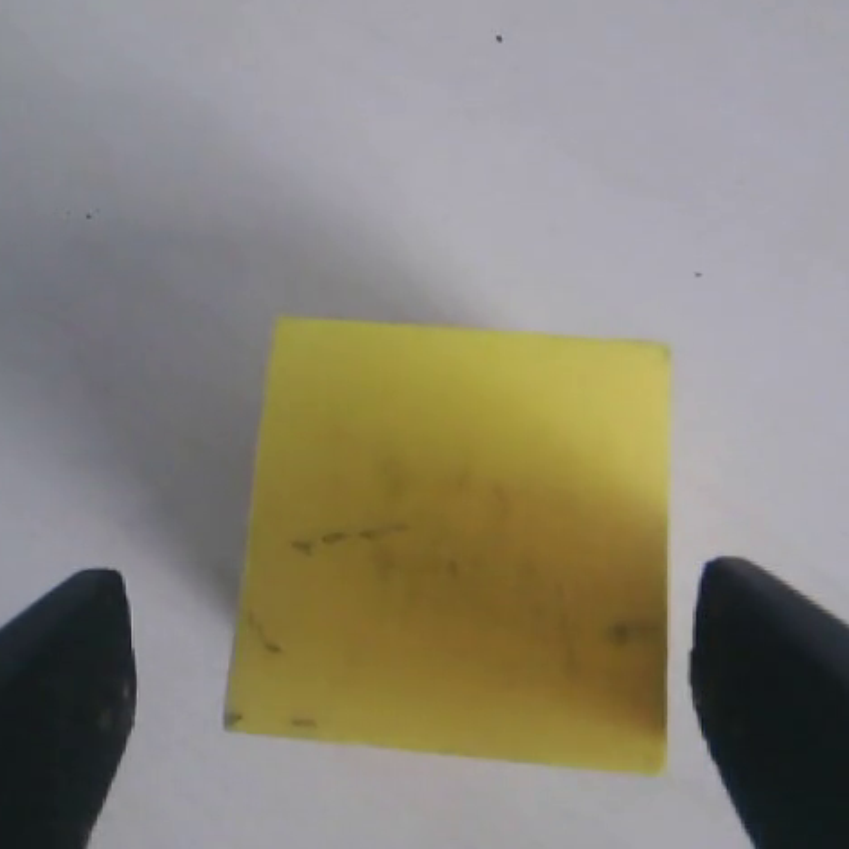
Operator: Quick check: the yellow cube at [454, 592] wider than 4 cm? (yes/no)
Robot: yes
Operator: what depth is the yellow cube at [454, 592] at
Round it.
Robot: 12 cm
